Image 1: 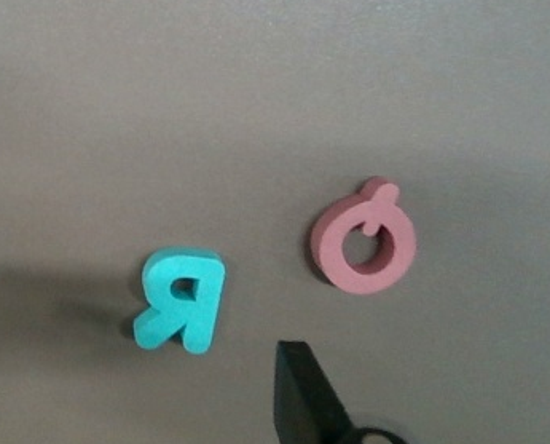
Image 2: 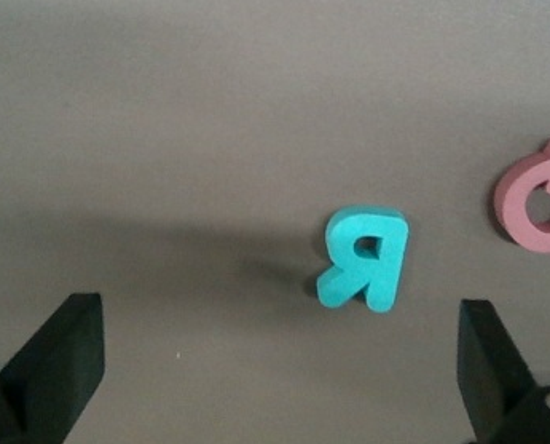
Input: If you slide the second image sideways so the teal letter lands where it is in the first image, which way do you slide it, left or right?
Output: left
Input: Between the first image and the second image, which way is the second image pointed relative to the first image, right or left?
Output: left
